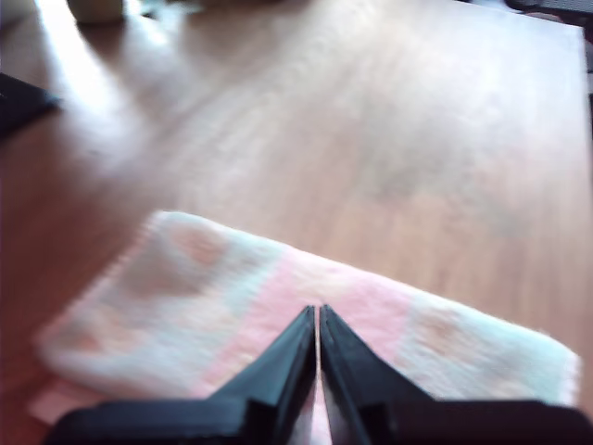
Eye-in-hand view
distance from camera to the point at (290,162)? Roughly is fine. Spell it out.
Thirty-four centimetres.
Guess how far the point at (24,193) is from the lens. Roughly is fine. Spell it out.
Twenty-nine centimetres.
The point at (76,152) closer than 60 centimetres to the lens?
Yes.
